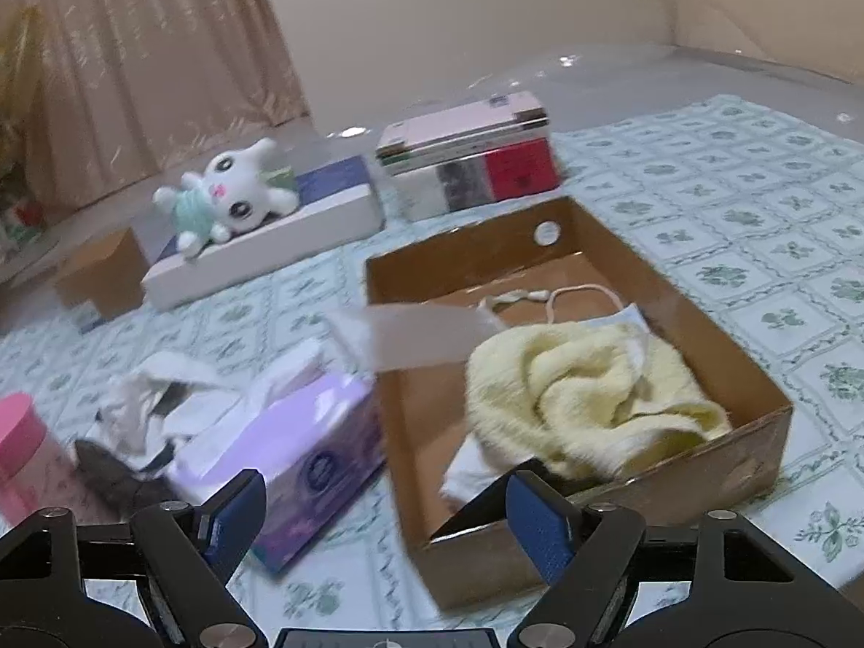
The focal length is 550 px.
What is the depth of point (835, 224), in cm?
43.9
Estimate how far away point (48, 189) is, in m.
2.114
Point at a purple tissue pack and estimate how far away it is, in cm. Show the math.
Position in the image: (316, 445)
Endpoints: (259, 416), (346, 503)
Span in the image = sqrt((346 - 259)**2 + (503 - 416)**2) = 123 px
Real span ~ 8.1 cm
Distance from the camera = focal length * real span / span in the image = 550 * 8.1 / 123 = 36.2 cm
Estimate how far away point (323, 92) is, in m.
1.436
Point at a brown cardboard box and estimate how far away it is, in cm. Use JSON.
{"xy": [547, 245], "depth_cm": 52.1}
